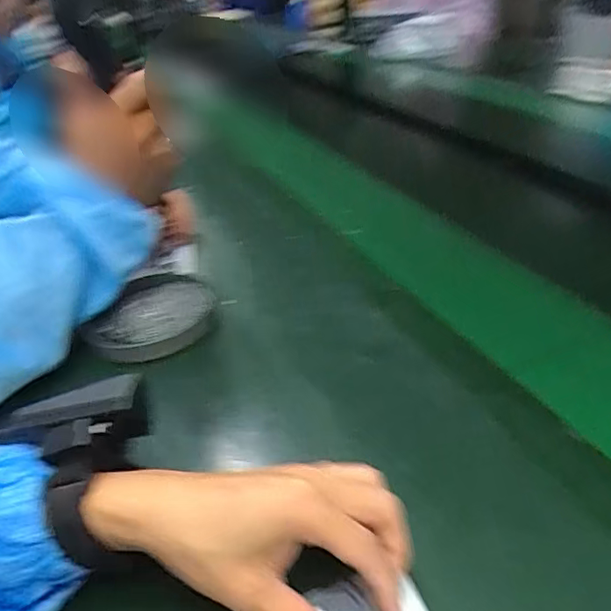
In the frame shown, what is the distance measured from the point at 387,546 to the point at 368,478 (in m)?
0.034

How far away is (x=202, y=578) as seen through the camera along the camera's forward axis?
0.802ft

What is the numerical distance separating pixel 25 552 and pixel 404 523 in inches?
7.38

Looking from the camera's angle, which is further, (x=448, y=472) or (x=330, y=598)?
(x=448, y=472)

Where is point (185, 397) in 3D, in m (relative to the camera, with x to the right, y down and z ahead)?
(-0.095, 0.073, 0.422)

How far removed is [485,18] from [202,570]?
5.541 feet

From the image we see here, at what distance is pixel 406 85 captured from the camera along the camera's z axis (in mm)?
1508

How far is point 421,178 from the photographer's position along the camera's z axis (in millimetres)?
1161

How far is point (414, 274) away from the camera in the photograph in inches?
26.95

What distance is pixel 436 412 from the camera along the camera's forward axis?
363mm

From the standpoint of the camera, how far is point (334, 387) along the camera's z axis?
1.334 feet

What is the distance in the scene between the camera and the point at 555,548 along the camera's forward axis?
28.1cm

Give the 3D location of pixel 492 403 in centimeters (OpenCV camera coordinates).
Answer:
(12.8, 6.8, 36.3)

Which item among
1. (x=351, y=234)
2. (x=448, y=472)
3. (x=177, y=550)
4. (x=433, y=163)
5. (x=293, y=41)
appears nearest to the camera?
(x=177, y=550)

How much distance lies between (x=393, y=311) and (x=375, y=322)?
18mm

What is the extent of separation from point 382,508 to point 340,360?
171mm

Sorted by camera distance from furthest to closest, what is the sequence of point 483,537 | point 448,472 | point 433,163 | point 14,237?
1. point 433,163
2. point 14,237
3. point 448,472
4. point 483,537

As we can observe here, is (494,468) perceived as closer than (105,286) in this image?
Yes

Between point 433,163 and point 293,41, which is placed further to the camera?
point 293,41

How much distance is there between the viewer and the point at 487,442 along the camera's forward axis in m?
0.336

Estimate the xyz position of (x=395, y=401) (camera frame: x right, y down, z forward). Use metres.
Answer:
(0.065, 0.069, 0.378)

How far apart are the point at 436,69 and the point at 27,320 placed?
4.596 ft

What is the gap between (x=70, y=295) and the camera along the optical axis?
16.85 inches
